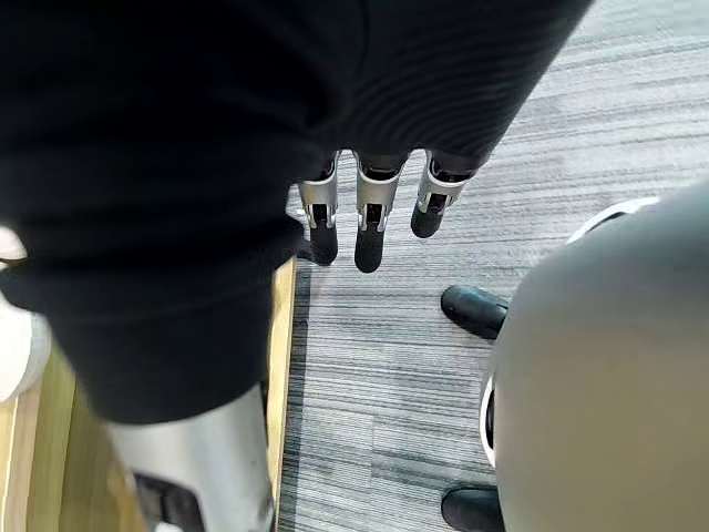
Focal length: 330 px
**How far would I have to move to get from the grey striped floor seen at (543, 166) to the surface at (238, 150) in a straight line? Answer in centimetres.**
Roughly 61.5 cm.

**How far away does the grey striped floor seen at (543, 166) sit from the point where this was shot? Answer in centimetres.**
Maybe 53.5 cm.

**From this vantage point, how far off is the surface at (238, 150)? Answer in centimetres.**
It's 4.4 cm away.

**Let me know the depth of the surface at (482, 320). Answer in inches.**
Maybe 20.2 in.

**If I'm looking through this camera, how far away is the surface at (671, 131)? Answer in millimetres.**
Around 480 mm.

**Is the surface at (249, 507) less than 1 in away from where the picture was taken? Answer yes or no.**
no

